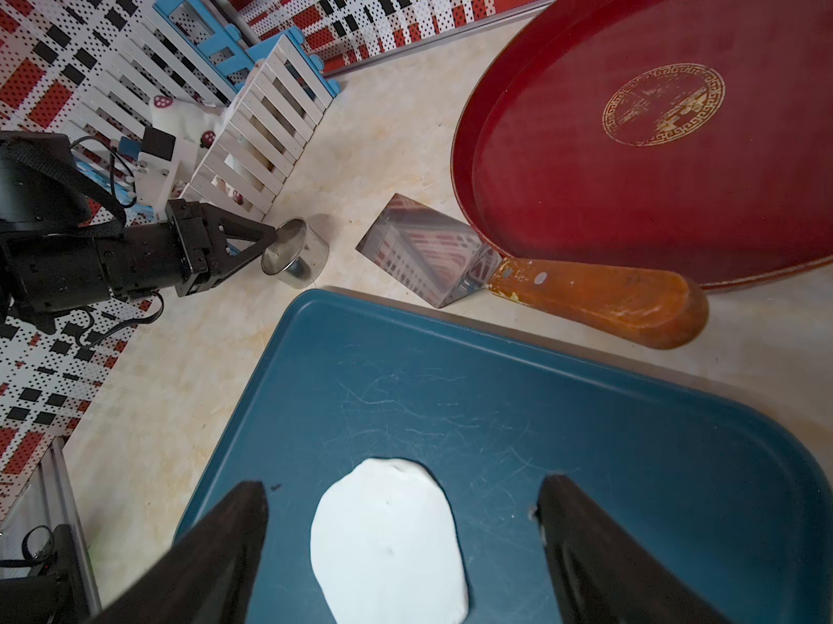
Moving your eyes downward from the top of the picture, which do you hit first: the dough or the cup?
the cup
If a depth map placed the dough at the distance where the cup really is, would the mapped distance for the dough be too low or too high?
too high
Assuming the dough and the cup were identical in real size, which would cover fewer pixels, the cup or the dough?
the cup
